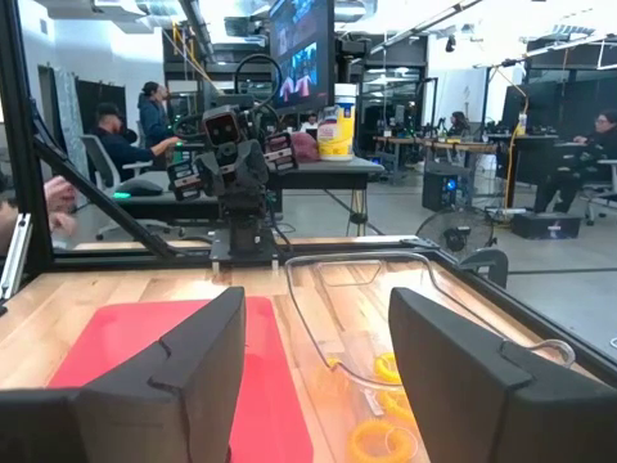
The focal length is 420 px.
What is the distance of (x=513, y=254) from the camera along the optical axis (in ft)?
11.807

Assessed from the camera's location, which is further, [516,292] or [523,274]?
[523,274]

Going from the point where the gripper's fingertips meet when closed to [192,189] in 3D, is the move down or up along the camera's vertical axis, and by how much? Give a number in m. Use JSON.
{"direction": "up", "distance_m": 0.080}

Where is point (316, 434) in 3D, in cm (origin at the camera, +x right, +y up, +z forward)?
(0.7, -17.3, 35.5)

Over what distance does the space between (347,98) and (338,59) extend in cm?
18.6

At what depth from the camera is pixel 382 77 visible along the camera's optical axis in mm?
5318

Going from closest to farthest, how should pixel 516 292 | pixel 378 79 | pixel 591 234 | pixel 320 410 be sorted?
pixel 320 410, pixel 516 292, pixel 591 234, pixel 378 79

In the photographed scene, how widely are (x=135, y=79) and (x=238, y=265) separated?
4.932m

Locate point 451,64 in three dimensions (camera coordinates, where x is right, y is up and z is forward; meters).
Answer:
(1.742, 2.037, 5.205)

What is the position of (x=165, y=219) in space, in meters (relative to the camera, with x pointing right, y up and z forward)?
(-0.374, 0.032, 1.059)

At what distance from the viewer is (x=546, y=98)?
423.6cm

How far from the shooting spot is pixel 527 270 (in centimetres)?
323.7

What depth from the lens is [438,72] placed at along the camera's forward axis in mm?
5253

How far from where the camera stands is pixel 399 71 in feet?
17.350

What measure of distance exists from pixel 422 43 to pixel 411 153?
134.0 cm

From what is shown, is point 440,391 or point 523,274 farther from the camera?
point 523,274

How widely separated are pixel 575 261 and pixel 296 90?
3181mm

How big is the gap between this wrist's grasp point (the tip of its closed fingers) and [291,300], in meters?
0.515

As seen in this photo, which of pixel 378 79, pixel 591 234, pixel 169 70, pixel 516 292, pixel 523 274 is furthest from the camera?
pixel 378 79

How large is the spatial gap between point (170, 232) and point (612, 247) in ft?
13.454

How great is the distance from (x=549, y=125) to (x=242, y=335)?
15.843 feet

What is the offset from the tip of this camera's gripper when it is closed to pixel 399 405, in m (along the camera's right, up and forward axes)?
(0.079, -0.141, 0.278)

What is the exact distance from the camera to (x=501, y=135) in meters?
4.037

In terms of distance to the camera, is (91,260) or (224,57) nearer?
(91,260)

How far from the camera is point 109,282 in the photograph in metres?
0.661

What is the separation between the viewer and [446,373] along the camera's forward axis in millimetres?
78

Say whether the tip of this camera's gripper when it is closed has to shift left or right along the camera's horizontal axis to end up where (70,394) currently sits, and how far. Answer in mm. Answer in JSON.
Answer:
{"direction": "left", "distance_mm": 24}
